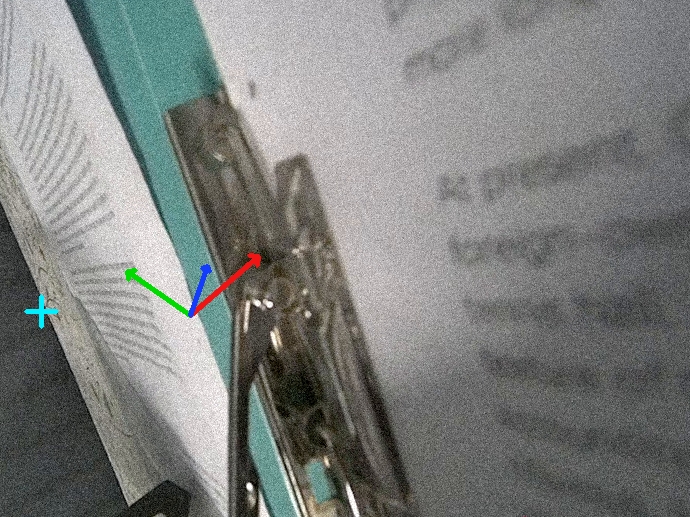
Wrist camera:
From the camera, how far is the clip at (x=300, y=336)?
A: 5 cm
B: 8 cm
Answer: B
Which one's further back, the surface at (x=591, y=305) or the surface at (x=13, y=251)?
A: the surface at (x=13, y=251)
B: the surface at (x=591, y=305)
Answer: A
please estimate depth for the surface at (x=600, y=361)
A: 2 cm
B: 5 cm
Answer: B
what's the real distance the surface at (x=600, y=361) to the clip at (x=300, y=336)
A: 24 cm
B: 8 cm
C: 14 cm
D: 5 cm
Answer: D
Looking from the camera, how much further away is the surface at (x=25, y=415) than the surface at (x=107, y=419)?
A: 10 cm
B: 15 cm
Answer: A
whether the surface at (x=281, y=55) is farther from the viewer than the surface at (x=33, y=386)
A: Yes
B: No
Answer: B
